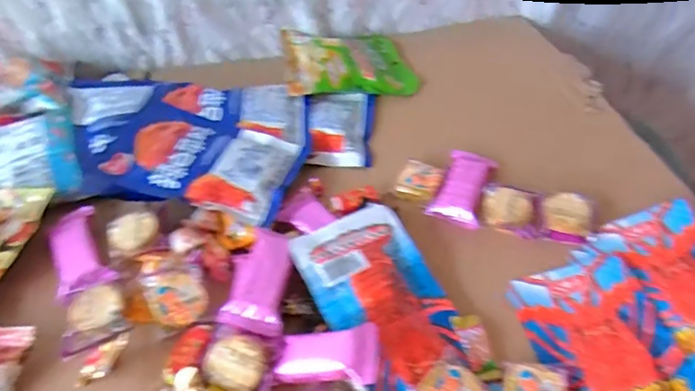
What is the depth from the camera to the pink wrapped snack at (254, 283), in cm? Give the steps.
Opposite edges: (275, 232), (246, 330)
Physical span parallel to the image plane ≈ 8.3 cm
Apparent span = √((275 − 246)² + (330 − 232)²) = 102 px
Focal length ≈ 540 px
Distance from the camera = focal length × physical span ÷ apparent span = 540 × 8.3 ÷ 102 = 43.9 cm
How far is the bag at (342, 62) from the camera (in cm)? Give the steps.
Opposite edges: (287, 78), (419, 78)
Physical span parallel to the image plane ≈ 16.1 cm
Apparent span = 419 − 287 = 132 px
Distance from the camera = focal length × physical span ÷ apparent span = 540 × 16.1 ÷ 132 = 65.9 cm
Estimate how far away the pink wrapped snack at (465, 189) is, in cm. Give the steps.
Opposite edges: (473, 153), (451, 221)
Physical span parallel to the image plane ≈ 6.9 cm
Apparent span = √((473 − 451)² + (221 − 153)²) = 71 px
Distance from the camera = focal length × physical span ÷ apparent span = 540 × 6.9 ÷ 71 = 52.5 cm
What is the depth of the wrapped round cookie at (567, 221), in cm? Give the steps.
Opposite edges: (541, 217), (593, 217)
Physical span parallel to the image plane ≈ 4.7 cm
Apparent span = 593 − 541 = 52 px
Distance from the camera = focal length × physical span ÷ apparent span = 540 × 4.7 ÷ 52 = 48.8 cm
